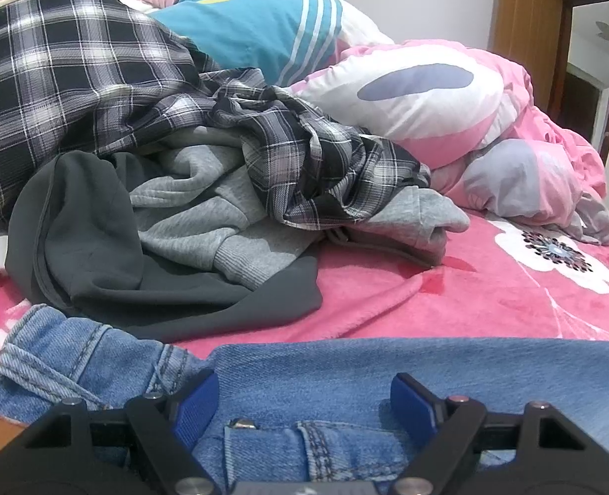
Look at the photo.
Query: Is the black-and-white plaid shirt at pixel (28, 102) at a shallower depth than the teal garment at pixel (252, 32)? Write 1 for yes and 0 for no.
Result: 1
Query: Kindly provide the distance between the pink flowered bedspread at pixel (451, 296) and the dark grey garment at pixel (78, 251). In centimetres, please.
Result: 28.1 cm.
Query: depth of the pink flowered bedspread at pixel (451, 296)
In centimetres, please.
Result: 29.0 cm.
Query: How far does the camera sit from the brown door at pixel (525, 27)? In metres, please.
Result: 1.943 m.
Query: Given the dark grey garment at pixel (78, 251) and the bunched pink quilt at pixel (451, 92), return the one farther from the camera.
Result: The bunched pink quilt.
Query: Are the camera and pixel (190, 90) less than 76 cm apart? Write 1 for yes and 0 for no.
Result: 1
